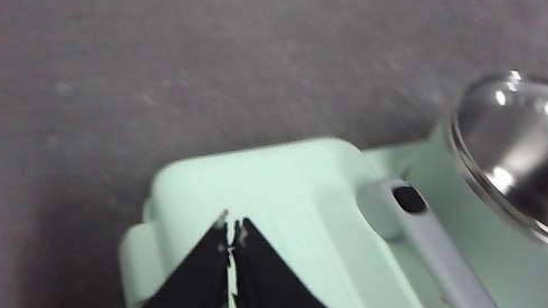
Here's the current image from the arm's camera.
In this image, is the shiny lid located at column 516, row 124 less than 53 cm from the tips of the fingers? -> Yes.
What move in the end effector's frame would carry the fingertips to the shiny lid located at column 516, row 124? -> Right 20.9 cm / down 6.8 cm / forward 24.6 cm.
